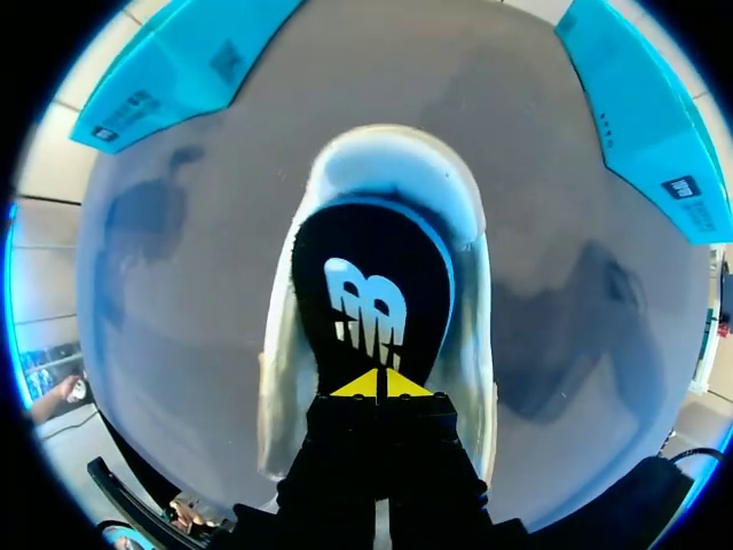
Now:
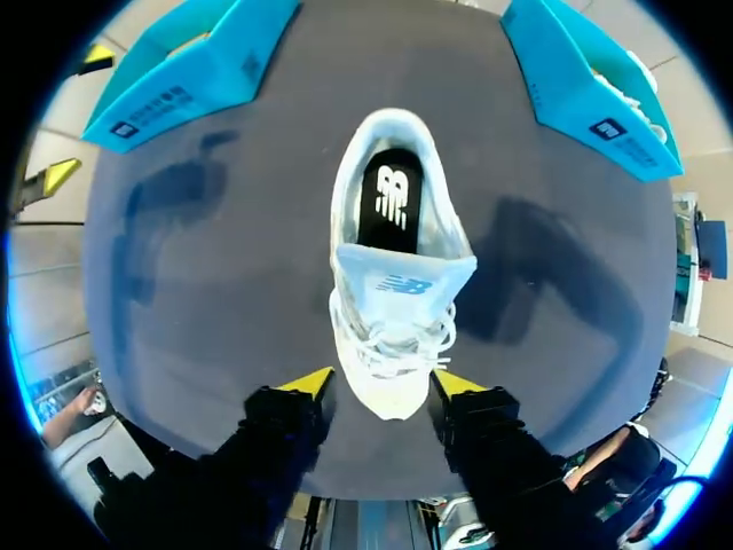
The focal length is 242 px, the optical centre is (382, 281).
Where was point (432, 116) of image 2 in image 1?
[470, 147]
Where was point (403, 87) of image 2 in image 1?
[431, 95]
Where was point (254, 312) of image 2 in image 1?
[214, 384]
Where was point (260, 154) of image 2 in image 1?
[224, 182]
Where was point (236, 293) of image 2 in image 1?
[195, 358]
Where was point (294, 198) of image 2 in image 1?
[257, 256]
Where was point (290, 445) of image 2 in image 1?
on the gripper
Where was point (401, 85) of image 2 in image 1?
[428, 92]
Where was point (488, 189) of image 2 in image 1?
[538, 267]
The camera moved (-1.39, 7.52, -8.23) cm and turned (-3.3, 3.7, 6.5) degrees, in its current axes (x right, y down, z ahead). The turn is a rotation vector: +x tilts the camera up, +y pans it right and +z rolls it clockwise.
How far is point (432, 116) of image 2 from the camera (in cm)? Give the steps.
Match in image 1: (470, 147)
Lens distortion: too large to triangulate
Depth by eye ≈ 24.3 cm
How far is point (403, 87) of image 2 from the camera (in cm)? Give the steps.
Match in image 1: (431, 95)
Lens distortion: too large to triangulate
Depth by eye ≈ 23.6 cm
